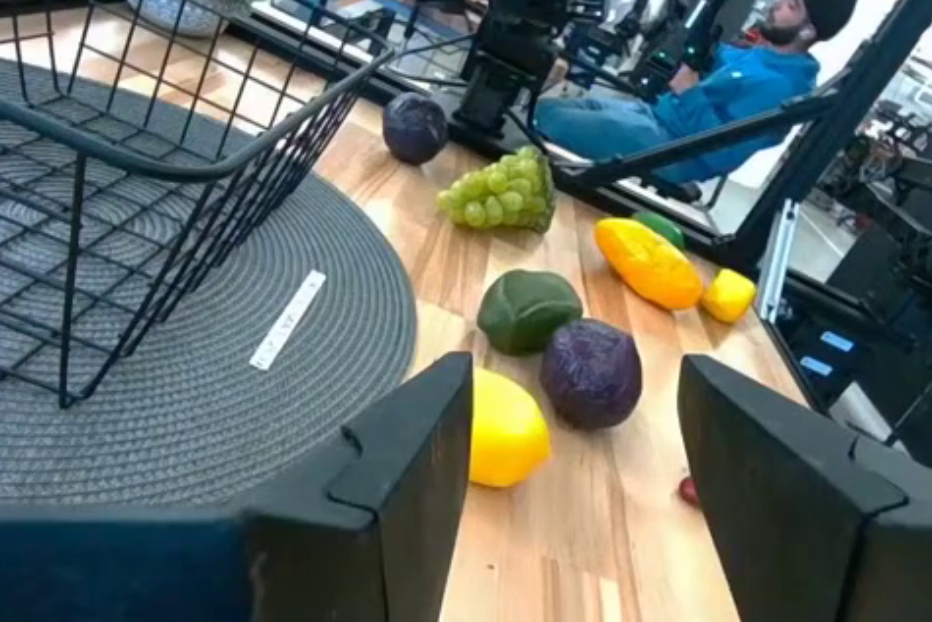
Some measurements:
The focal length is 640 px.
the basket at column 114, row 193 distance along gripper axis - 0.25 meters.
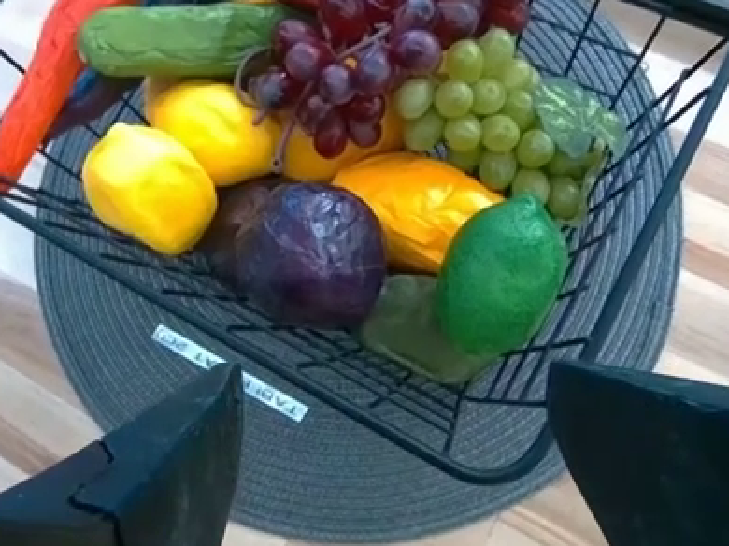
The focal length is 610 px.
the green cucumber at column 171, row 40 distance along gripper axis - 0.20 meters.
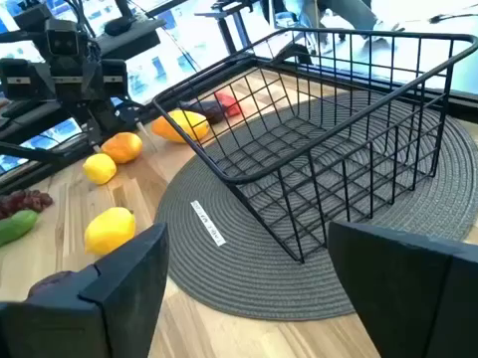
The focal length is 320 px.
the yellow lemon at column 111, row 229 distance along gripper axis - 0.25 meters.
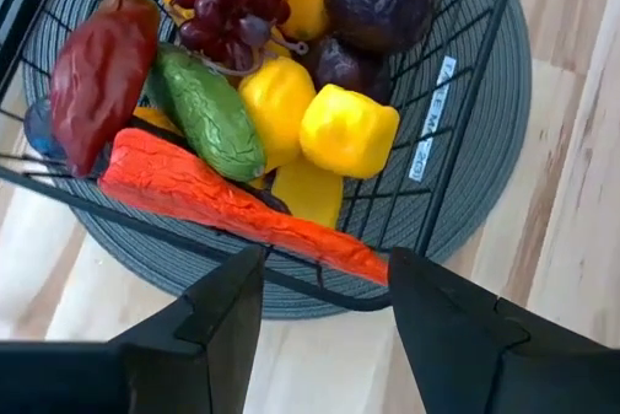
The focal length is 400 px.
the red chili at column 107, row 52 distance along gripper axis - 0.10 meters.
